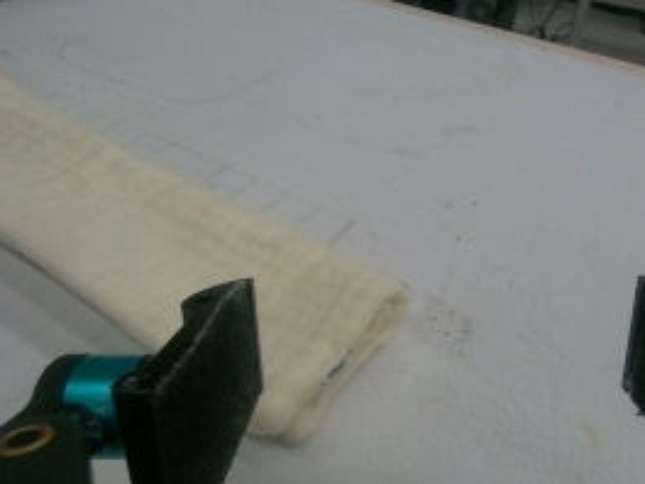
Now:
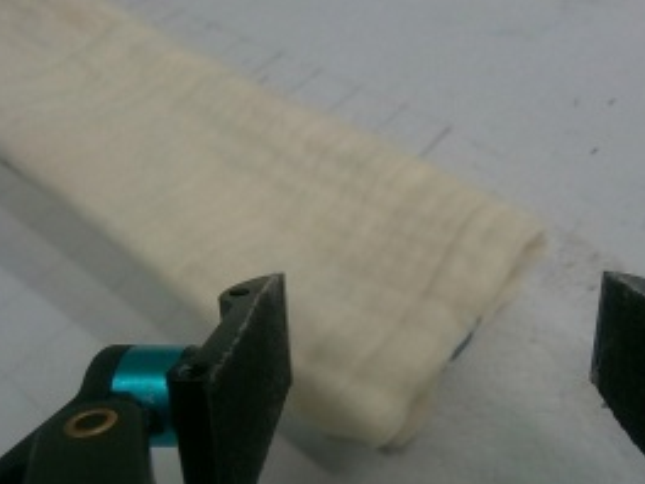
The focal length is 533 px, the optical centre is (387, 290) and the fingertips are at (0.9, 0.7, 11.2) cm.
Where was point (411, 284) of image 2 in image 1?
[305, 329]
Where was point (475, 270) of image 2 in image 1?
[347, 317]
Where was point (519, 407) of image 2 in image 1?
[388, 415]
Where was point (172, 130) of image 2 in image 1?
[140, 223]
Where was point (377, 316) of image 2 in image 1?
[282, 349]
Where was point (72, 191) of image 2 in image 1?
[64, 268]
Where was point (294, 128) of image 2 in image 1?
[232, 222]
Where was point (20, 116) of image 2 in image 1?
[26, 213]
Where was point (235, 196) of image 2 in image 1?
[186, 270]
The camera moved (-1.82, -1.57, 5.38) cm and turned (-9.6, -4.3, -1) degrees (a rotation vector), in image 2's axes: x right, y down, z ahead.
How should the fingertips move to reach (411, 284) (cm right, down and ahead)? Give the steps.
In image 1: (305, 329)
Lens distortion: small
Corrected for the turn = (305, 329) rotated by (9.6, 4.3, 1) degrees = (346, 238)
Shift in x = 346 - 411 = -65 px
Pixels from centre = 346 - 387 = -41 px
Depth = (focal length * move right - pixels from centre * move ahead) / shift = (533 * (-1.82) - (-41) * 5.38) / (-65) = (-970.06 - (-220.58)) / (-65) = -749.48 / (-65) = 11.5 cm
Right of the camera = (x - centre x) * depth / focal length = (411 - 387) * 11.5 / 533 = 0.5 cm
Down from the camera = (y - centre y) * depth / focal length = (284 - 290) * 11.5 / 533 = -0.1 cm
Offset = (right, down, depth) - fingertips = (0.5, -0.1, 11.5) - (0.9, 0.7, 11.2) = (-0.4, -0.8, 0.3) cm
Is that point where the fingertips would close? yes
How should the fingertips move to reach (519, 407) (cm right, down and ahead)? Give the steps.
In image 1: (388, 415)
Lens distortion: small
Corrected for the turn = (388, 415) rotated by (9.6, 4.3, 1) degrees = (426, 324)
Shift in x = 426 - 519 = -93 px
Pixels from centre = 426 - 387 = 39 px
Depth = (focal length * move right - pixels from centre * move ahead) / shift = (533 * (-1.82) - 39 * 5.38) / (-93) = (-970.06 - 209.82) / (-93) = -1179.88 / (-93) = 12.7 cm
Right of the camera = (x - centre x) * depth / focal length = (519 - 387) * 12.7 / 533 = 3.1 cm
Down from the camera = (y - centre y) * depth / focal length = (407 - 290) * 12.7 / 533 = 2.8 cm
Offset = (right, down, depth) - fingertips = (3.1, 2.8, 12.7) - (0.9, 0.7, 11.2) = (2.2, 2.1, 1.5) cm
Is that point where the fingertips would close? no
